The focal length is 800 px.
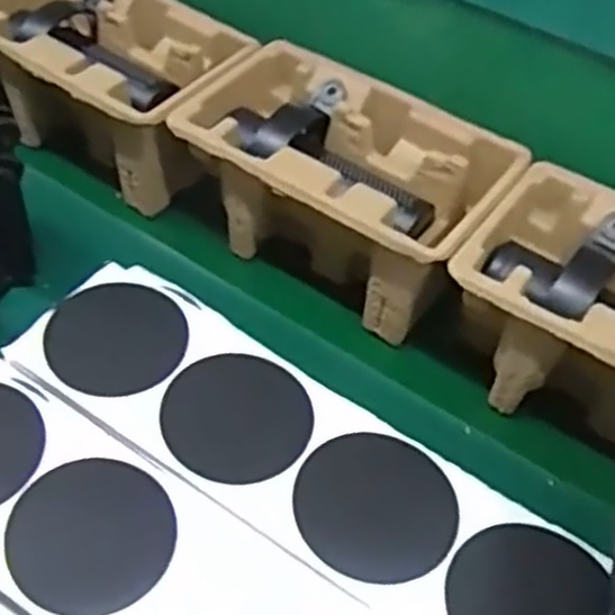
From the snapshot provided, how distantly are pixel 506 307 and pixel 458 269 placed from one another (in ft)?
0.12

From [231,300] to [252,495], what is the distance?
18.6 cm

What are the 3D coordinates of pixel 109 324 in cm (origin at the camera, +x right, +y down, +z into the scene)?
(-13.6, 1.2, 54.3)

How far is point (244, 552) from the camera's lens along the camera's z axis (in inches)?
17.65

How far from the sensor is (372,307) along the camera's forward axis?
585 mm

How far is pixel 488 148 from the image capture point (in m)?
0.61

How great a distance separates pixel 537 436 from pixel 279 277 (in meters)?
0.23

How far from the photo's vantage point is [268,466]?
481 mm

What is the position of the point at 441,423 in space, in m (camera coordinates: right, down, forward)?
(0.090, 0.079, 0.553)

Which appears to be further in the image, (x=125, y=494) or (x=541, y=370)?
(x=541, y=370)

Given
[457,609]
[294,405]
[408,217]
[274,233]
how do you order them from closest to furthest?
[457,609] → [294,405] → [408,217] → [274,233]

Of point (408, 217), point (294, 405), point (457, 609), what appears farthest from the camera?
point (408, 217)

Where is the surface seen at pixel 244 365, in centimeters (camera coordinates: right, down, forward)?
(-4.2, 3.9, 53.1)

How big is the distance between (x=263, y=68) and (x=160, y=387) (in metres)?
0.28

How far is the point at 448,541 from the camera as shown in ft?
1.50

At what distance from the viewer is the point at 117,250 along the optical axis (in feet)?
2.04

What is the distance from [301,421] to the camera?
0.50 metres

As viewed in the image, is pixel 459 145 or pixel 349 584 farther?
pixel 459 145

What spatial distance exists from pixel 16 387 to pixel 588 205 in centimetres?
40.2

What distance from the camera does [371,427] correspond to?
0.50 meters

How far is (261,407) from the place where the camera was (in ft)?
1.67

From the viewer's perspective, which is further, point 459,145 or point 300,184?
point 459,145

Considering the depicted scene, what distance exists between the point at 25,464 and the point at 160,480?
8.2 cm
